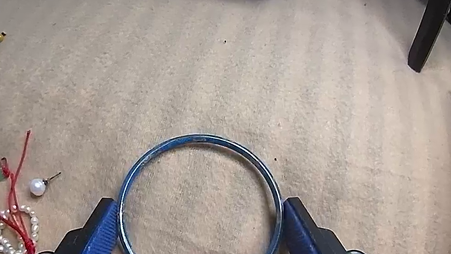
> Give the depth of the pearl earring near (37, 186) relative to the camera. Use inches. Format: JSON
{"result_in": 4.8}
